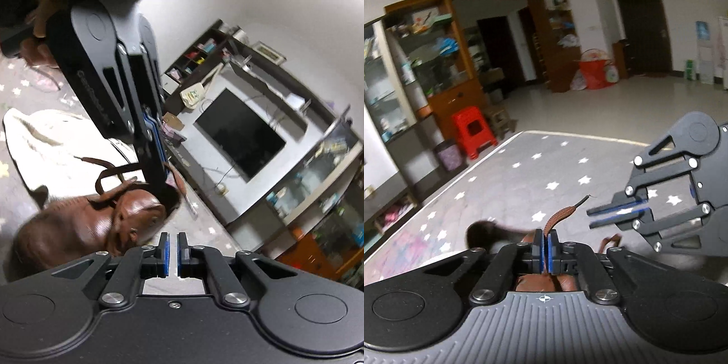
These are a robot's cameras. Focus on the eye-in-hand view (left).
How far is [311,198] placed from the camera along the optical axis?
5.503 ft

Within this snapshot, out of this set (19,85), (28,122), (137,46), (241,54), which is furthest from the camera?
(241,54)

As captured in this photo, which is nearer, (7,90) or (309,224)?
(7,90)

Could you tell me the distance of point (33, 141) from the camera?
0.834 feet

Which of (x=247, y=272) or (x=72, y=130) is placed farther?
(x=72, y=130)

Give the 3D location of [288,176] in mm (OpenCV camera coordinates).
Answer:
(1029, -54, 1839)

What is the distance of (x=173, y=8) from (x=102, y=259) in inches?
101.73

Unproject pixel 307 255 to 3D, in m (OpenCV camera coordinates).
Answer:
(1.412, 0.808, 1.932)

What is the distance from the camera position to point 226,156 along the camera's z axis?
2.474 metres

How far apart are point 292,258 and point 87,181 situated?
2.359 meters

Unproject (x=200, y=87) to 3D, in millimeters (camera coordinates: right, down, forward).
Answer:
(239, -1215, 2500)

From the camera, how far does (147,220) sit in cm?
18.6

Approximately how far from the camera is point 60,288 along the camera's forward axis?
5.2 cm

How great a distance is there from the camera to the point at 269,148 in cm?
222.2

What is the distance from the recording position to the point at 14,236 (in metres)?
0.148

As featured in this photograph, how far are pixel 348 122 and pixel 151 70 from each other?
7.318 ft

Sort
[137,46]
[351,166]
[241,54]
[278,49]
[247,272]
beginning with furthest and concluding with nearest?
1. [241,54]
2. [278,49]
3. [351,166]
4. [137,46]
5. [247,272]

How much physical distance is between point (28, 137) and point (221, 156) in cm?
239.2

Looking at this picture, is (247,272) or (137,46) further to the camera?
(137,46)

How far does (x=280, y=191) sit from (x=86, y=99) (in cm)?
201.4

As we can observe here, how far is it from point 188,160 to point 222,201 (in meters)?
0.629

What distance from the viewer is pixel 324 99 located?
5.702ft

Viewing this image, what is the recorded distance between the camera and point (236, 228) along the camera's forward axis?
233.2 centimetres
